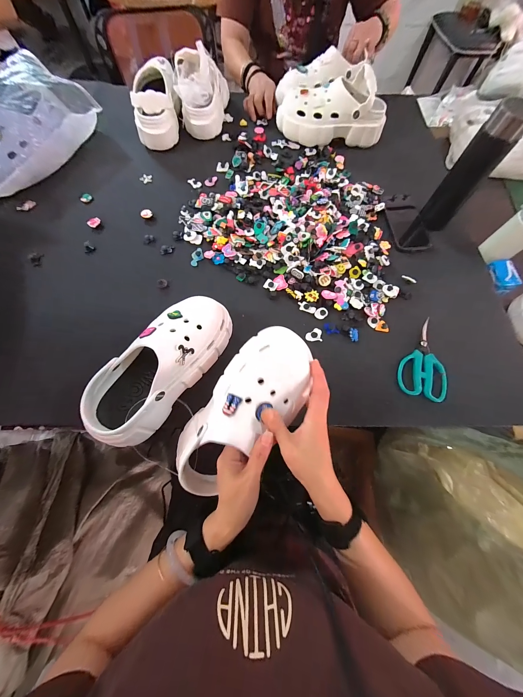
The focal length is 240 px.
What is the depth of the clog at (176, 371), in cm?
36.8
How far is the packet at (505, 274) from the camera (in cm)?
54.1
